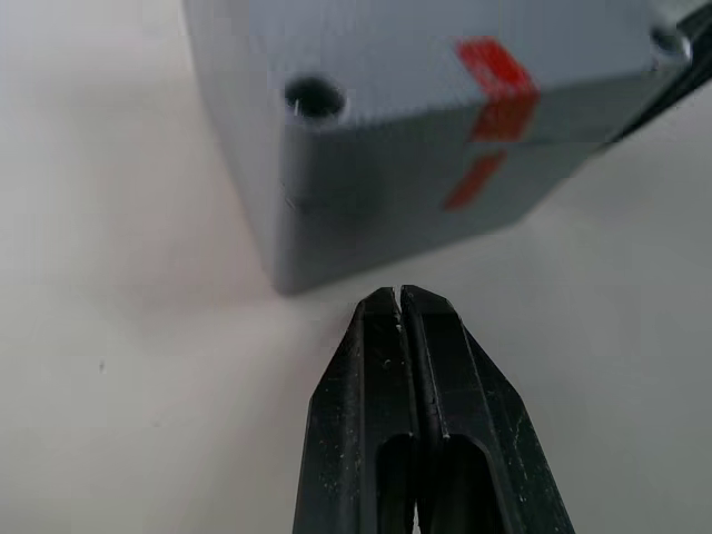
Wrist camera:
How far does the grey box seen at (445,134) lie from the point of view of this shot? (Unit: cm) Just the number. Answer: 6.5
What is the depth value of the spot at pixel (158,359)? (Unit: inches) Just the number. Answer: 3.6
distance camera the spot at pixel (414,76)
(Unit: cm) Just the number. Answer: 6.1
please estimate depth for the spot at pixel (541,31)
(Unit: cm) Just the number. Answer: 7.0
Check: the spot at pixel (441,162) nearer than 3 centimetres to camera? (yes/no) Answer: No.
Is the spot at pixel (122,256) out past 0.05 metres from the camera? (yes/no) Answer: Yes.
